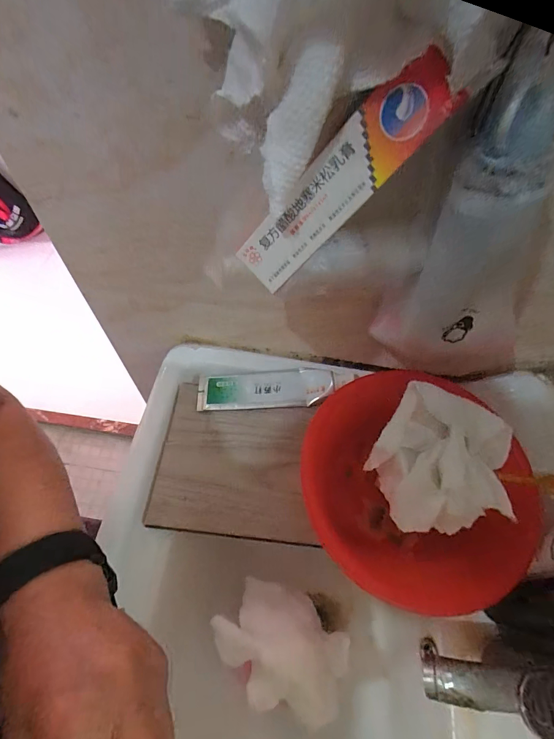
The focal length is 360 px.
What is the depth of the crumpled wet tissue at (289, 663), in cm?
35.2
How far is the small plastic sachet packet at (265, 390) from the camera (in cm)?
45.0
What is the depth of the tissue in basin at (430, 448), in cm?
32.1
